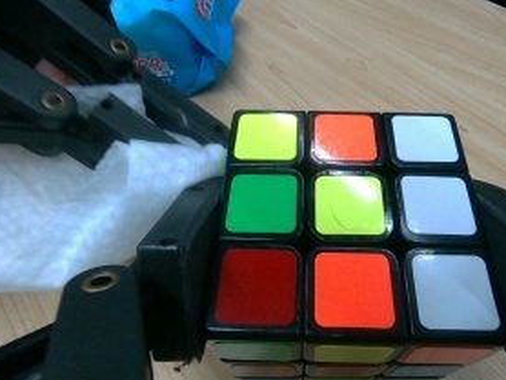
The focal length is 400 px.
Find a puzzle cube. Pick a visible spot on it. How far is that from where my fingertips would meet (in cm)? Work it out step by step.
Where the fingertips would meet: pixel (332, 211), depth ≈ 11.2 cm
Puzzle cube: pixel (344, 211), depth ≈ 8.7 cm
Ahead = object depth - fingertip depth = 8.7 - 11.2 = -2.5 cm
Right of the fingertips ≈ 0.1 cm
Down from the fingertips ≈ -0.1 cm
Distance = sqrt(ahead^2 + right^2 + down^2) = sqrt((-2.5)^2 + 0.1^2 + (-0.1)^2) = 2.5 cm
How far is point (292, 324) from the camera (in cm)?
7.3
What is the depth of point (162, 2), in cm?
23.6
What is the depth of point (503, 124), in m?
0.269
